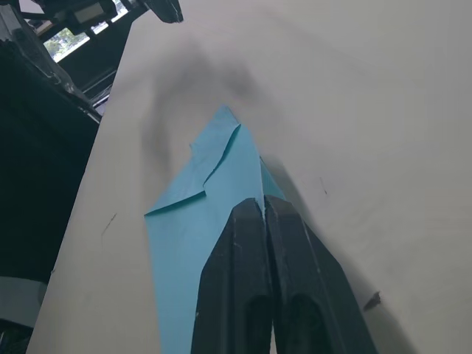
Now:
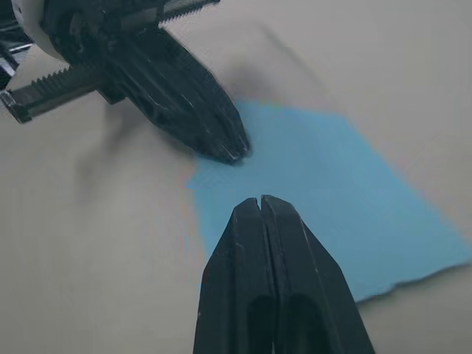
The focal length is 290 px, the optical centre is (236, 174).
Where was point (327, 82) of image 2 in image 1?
[348, 54]
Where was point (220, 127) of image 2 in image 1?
moved
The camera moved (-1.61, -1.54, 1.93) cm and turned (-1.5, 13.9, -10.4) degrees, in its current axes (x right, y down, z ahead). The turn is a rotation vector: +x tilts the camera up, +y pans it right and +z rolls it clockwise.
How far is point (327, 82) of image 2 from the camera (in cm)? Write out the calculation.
Match in image 1: (348, 54)
Lens distortion: small
With the camera's turn undone = (348, 54) rotated by (1.5, -13.9, 10.4) degrees = (293, 68)
Parallax in x = 293 - 327 = -34 px
Pixels from centre = 293 - 236 = 57 px
Depth = (focal length × move right - pixels from centre × move ahead) / parallax = (290 × (-1.61) - 57 × 1.93) / (-34) = (-466.9 - 110.01) / (-34) = -576.91 / (-34) = 17.0 cm
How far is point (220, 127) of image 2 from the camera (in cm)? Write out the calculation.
Match in image 1: it moved, so can't triangulate
Depth ≈ 13.1 cm
